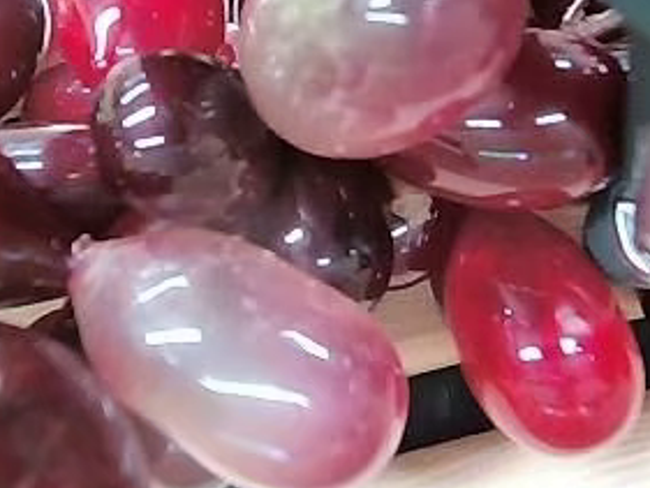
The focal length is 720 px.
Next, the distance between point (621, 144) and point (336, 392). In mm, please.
Straight line: 38 millimetres.

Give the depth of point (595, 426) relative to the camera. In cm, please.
Maybe 8.3 centimetres.

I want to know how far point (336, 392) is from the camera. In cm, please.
Around 6.8 centimetres.

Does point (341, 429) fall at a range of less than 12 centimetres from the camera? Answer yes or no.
Yes.

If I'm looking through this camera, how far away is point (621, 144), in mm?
73 millimetres or so.

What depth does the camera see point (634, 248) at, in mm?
About 75 millimetres.

